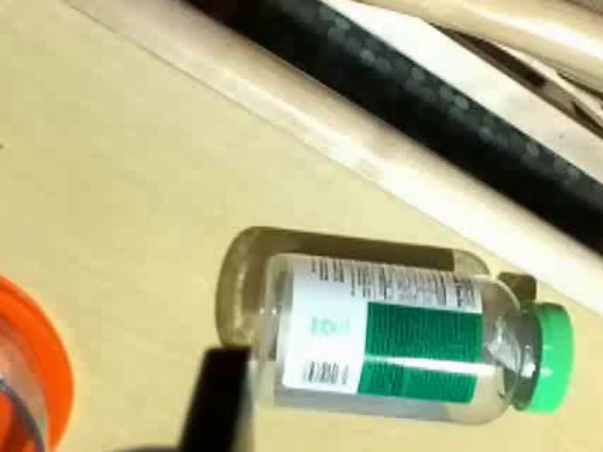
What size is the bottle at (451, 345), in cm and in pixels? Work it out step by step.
True span ≈ 16.1 cm
Endpoints: (259, 327), (572, 357)
Span in the image = sqrt((572 - 259)^2 + (357 - 327)^2) = 314 px
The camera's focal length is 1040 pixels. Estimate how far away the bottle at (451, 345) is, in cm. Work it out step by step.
Distance = focal length * true span / span in the image = 1040 * 16.1 / 314 = 53.3 cm
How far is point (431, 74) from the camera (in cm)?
88.5
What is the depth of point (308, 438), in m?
0.622
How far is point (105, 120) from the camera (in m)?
0.529
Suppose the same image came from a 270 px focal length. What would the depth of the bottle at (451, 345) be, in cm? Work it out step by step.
Distance = focal length * true span / span in the image = 270 * 16.1 / 314 = 13.8 cm
